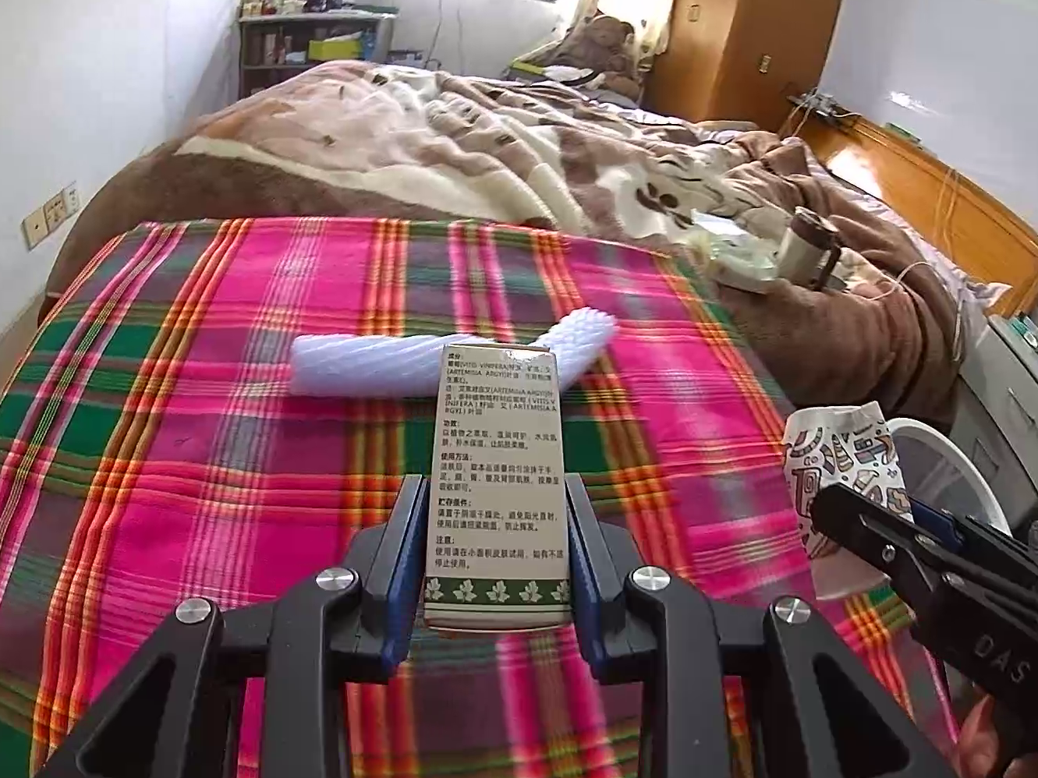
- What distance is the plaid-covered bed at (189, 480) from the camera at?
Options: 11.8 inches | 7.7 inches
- 7.7 inches
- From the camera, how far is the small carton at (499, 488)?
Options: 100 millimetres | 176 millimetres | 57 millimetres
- 100 millimetres
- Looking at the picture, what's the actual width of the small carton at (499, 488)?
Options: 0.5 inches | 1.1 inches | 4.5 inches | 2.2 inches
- 1.1 inches
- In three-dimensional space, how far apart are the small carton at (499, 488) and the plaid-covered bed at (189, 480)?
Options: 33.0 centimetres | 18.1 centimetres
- 18.1 centimetres
